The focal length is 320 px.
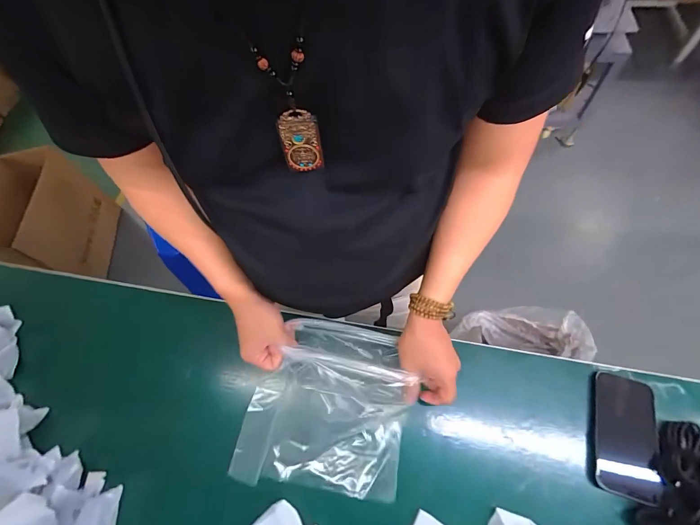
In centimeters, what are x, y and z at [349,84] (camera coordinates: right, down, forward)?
(0.0, -11.6, 21.0)

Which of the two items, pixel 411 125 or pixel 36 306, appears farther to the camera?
pixel 36 306

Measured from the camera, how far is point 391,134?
24.3 centimetres

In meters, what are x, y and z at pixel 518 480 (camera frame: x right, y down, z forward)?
(0.225, 0.291, 0.428)

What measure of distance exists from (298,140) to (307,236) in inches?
3.96

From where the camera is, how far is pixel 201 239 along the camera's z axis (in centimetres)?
40.2

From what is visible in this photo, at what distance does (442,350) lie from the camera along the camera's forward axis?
1.379 feet

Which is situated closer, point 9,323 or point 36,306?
point 9,323

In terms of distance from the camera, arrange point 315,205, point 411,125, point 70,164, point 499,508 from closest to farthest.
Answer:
1. point 411,125
2. point 315,205
3. point 499,508
4. point 70,164

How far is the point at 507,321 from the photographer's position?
2.832 feet

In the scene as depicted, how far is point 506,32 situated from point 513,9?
1.1 cm

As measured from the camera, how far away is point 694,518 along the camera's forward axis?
1.150ft

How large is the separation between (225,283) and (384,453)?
0.321 meters

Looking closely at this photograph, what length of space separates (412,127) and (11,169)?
1.775 meters

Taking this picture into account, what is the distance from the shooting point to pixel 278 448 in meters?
0.454

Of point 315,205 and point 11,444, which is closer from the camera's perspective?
point 315,205

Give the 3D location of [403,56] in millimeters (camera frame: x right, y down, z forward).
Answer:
(33, -125, 196)

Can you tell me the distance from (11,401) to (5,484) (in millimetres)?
138

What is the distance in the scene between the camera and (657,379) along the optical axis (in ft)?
1.511

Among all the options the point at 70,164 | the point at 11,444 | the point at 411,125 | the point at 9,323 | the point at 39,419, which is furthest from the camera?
the point at 70,164

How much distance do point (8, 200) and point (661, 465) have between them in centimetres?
194.7

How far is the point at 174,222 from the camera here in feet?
1.316

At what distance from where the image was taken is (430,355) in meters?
0.416
